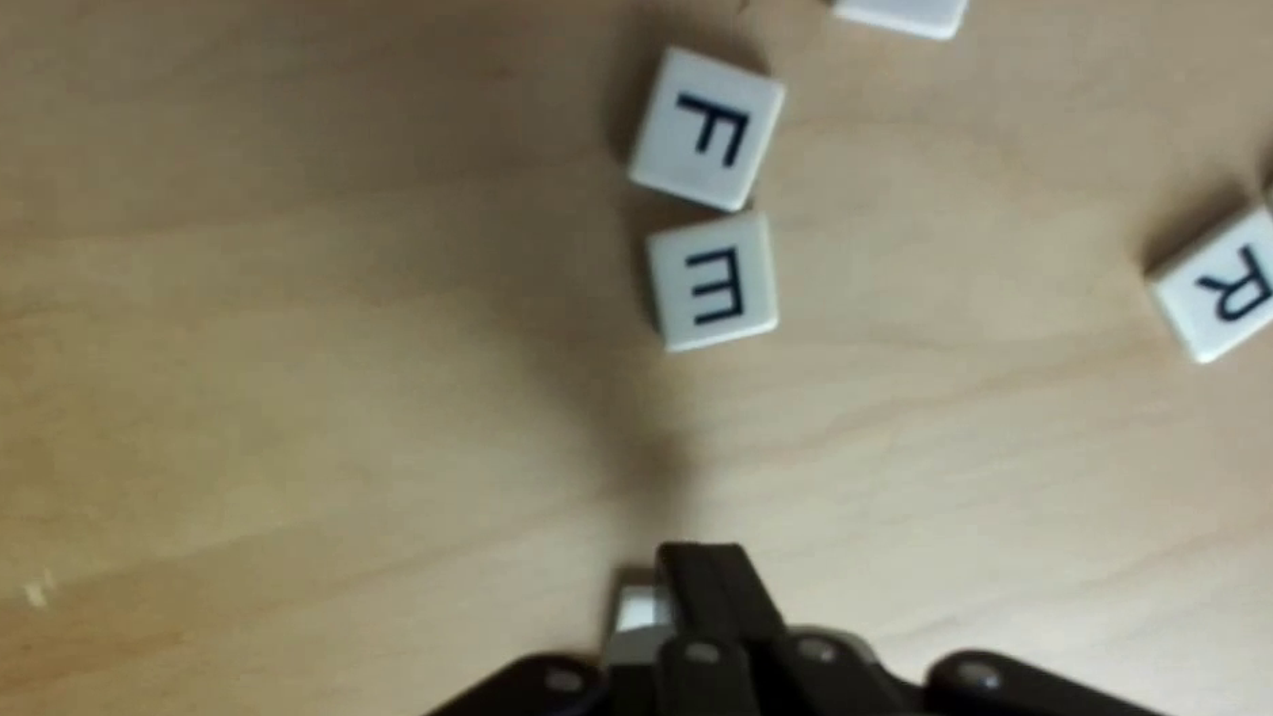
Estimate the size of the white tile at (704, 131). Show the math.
Actual size ≈ 1.9 cm
Opposite edges: (647, 112), (765, 151)
Size in pixels = √((765 - 647)² + (151 - 112)²) = 124 px
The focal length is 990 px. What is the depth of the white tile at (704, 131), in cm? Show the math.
Depth = focal length × actual size / size in pixels = 990 × 1.9 / 124 = 15.2 cm
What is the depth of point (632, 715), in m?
0.124
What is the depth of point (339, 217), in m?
0.152
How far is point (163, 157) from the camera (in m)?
0.147
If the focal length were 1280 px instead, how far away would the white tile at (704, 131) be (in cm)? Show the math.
Depth = focal length × actual size / size in pixels = 1280 × 1.9 / 124 = 19.6 cm
